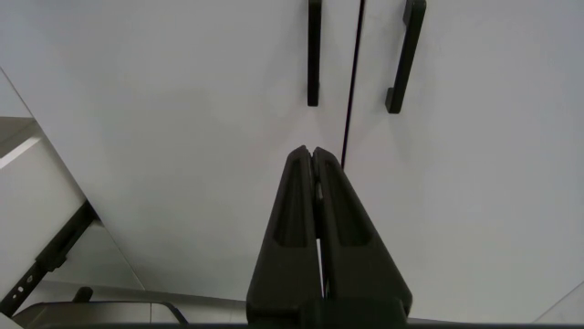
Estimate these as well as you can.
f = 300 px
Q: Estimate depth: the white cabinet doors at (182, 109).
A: 13.1 inches
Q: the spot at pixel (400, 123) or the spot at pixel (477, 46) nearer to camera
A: the spot at pixel (477, 46)
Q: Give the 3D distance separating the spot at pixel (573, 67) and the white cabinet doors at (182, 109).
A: 15.4 inches
